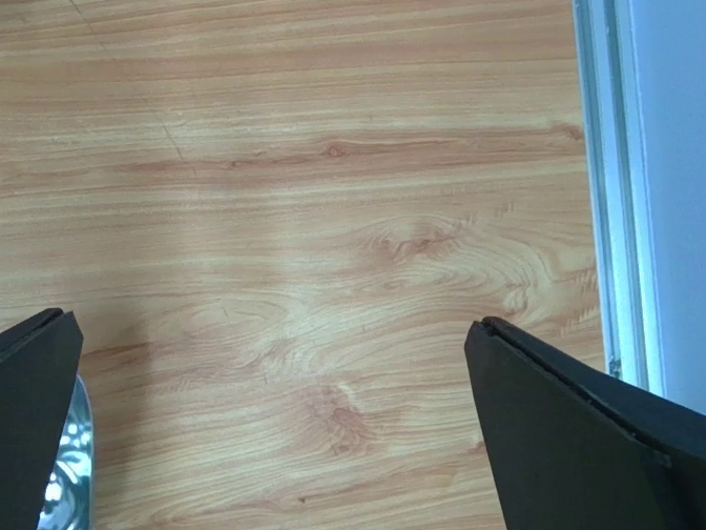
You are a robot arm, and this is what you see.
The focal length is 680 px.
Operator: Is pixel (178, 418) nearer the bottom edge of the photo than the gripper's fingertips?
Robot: Yes.
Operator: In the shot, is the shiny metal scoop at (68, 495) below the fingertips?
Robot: Yes.
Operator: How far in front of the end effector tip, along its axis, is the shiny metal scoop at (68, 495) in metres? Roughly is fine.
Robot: About 0.03 meters.
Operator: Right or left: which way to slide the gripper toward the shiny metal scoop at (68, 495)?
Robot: Left.
